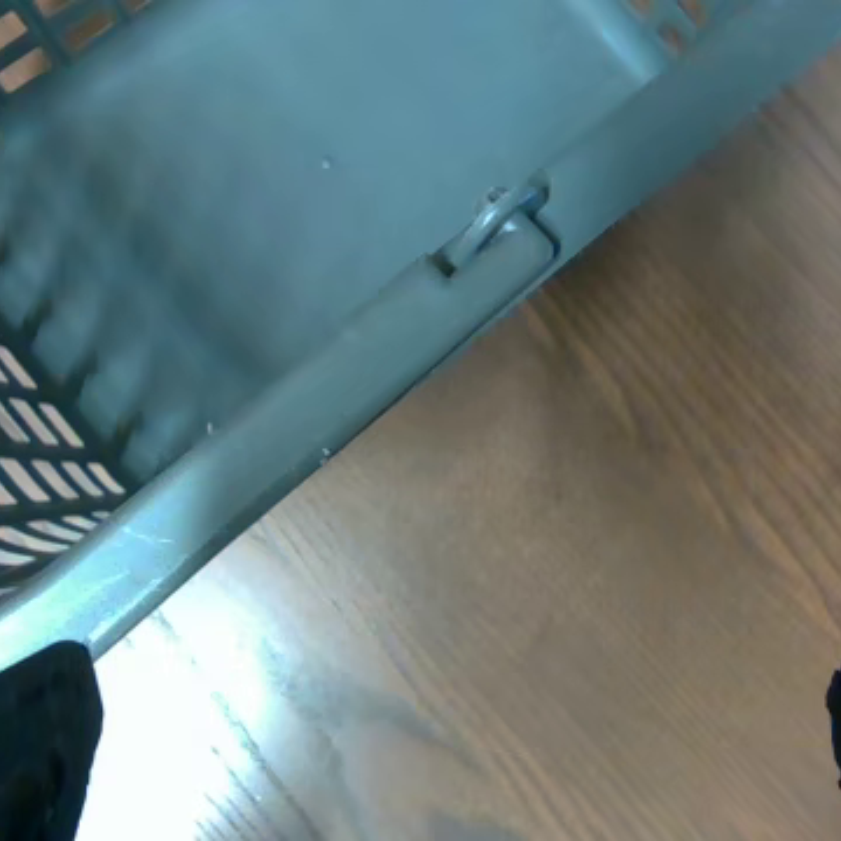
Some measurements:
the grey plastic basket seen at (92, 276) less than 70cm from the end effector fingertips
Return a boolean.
true
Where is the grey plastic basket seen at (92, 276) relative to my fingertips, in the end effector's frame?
left by 18.7cm, down by 3.1cm, forward by 30.6cm
